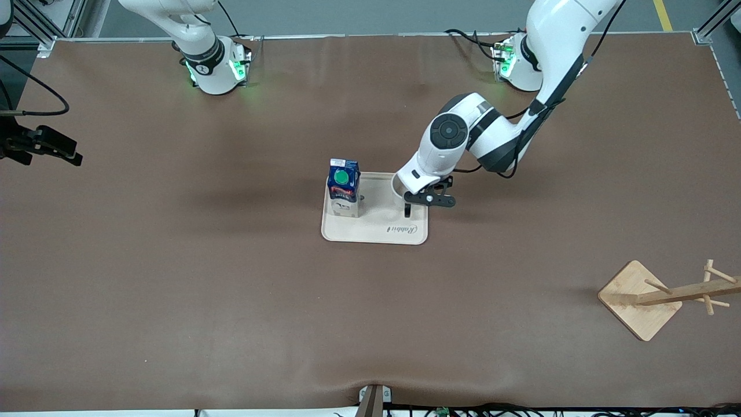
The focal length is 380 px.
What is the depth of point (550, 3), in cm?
61.8
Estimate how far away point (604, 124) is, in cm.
122.2
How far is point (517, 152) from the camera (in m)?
0.721
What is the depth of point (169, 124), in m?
1.240
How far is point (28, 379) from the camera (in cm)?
98.6
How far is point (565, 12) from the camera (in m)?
0.610
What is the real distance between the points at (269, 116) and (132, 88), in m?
0.494
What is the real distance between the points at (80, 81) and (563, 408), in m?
1.783
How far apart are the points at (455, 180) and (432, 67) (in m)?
0.430
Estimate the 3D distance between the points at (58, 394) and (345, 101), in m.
1.125
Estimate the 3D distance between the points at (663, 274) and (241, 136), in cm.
130.2
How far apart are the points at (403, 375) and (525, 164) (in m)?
0.711
